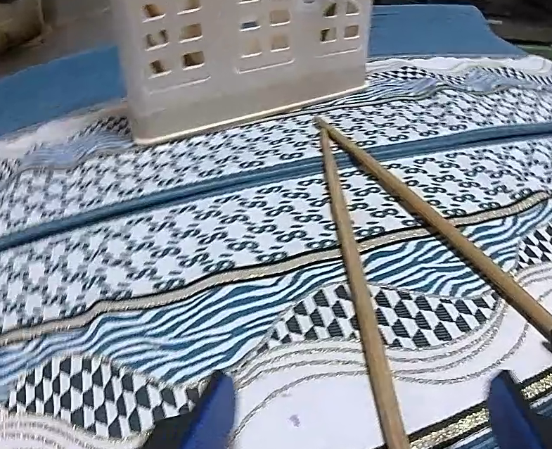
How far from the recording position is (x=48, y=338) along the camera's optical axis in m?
0.174

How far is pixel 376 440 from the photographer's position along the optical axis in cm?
13.1

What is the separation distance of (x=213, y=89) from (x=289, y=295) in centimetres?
16.6

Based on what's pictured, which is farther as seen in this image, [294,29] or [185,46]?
[294,29]

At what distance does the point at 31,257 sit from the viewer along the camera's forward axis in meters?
0.215

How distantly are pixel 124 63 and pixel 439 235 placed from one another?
0.722 ft

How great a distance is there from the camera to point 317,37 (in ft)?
0.963

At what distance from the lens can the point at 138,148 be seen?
0.289 m

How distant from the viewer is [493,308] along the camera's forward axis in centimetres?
17.0

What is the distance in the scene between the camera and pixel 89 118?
1.112 feet

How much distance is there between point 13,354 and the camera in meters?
0.167

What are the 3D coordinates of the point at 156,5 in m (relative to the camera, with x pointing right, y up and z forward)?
(-0.079, 0.133, 0.237)

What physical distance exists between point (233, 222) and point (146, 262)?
4.9 centimetres

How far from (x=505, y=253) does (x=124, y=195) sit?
21.1 cm

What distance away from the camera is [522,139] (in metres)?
0.285

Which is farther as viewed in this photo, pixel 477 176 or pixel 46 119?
pixel 46 119

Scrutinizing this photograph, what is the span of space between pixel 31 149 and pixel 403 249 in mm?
294

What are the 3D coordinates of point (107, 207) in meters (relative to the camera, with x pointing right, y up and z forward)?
(-0.098, 0.011, 0.237)

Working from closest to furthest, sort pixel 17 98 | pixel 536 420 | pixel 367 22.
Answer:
pixel 536 420, pixel 367 22, pixel 17 98

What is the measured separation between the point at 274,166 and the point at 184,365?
0.438 ft

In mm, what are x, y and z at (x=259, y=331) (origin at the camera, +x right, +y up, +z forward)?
(-7, -43, 171)

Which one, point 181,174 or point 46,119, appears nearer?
point 181,174

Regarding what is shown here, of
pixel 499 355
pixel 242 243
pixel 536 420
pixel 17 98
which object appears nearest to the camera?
pixel 536 420
